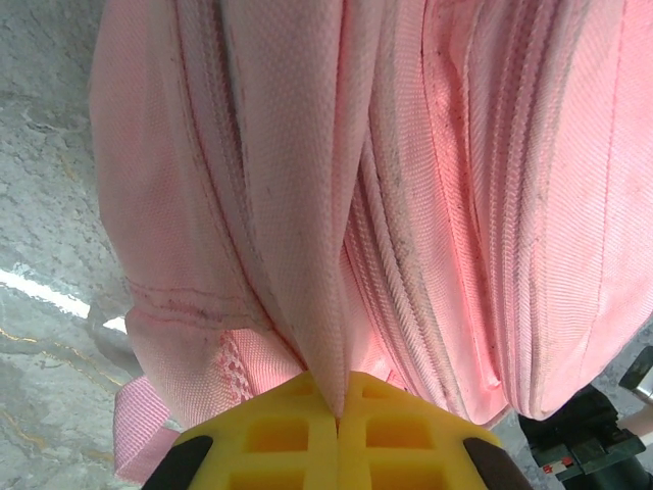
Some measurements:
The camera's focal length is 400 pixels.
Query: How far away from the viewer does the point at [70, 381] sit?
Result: 18.2 centimetres.
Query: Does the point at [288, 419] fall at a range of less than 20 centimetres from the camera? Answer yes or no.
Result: Yes.
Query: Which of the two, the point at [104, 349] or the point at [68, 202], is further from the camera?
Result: The point at [104, 349].
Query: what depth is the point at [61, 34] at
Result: 13.4 centimetres.
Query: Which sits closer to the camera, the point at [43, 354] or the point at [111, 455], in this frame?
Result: The point at [43, 354].
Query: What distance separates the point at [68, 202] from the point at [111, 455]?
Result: 14.1 centimetres.
